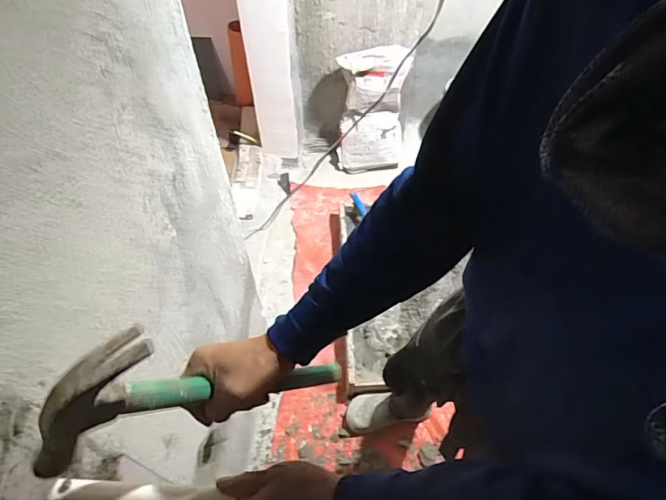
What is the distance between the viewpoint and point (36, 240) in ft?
1.302

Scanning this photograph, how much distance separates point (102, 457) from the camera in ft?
1.653

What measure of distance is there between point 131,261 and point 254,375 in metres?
0.244

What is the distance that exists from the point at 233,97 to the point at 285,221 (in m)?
0.953

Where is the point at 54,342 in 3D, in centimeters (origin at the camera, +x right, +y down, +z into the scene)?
(-25.3, 8.6, 42.3)

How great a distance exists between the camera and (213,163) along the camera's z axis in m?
0.839

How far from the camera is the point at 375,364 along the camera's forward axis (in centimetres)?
137.1

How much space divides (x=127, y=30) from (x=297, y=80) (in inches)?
58.23

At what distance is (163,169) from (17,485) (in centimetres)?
39.8

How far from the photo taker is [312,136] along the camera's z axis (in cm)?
218.0

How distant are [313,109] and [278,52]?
0.379 metres

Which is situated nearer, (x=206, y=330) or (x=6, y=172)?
(x=6, y=172)

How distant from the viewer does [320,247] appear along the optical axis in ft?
5.708

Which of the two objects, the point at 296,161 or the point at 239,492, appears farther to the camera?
the point at 296,161

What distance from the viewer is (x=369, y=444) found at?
1.274 m

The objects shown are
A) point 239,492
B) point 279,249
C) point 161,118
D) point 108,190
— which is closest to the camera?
point 239,492

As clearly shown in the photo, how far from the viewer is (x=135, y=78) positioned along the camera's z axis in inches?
21.37

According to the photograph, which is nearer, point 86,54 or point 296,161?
point 86,54

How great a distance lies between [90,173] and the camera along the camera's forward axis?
1.536 ft

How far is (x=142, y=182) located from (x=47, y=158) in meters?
0.166

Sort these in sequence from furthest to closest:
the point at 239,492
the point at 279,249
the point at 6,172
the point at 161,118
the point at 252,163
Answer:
1. the point at 252,163
2. the point at 279,249
3. the point at 161,118
4. the point at 239,492
5. the point at 6,172

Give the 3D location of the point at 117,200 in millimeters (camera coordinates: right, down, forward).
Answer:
(-242, -55, 522)

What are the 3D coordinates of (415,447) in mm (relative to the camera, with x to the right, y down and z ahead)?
(250, 595, 1268)
